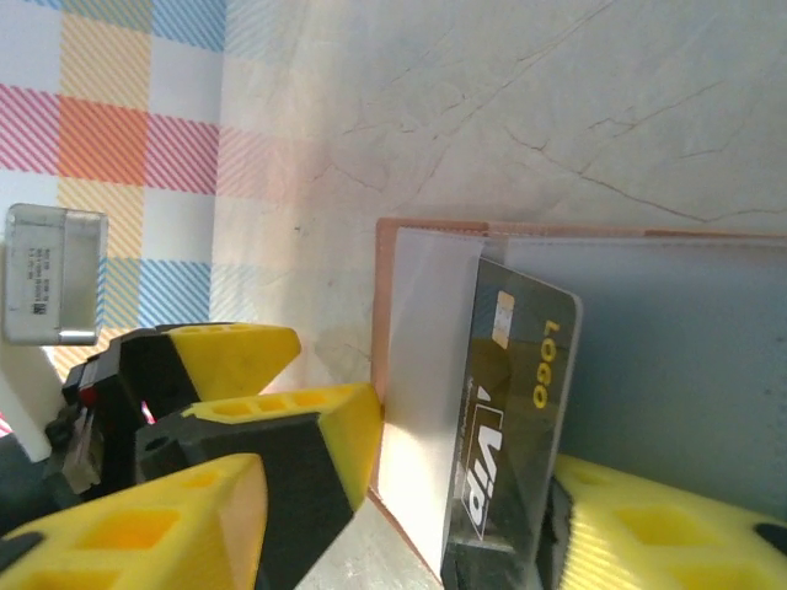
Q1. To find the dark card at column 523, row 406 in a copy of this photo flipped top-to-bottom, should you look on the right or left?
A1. Right.

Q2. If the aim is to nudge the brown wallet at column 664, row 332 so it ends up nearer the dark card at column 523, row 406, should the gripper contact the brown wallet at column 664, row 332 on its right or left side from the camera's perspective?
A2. Right.

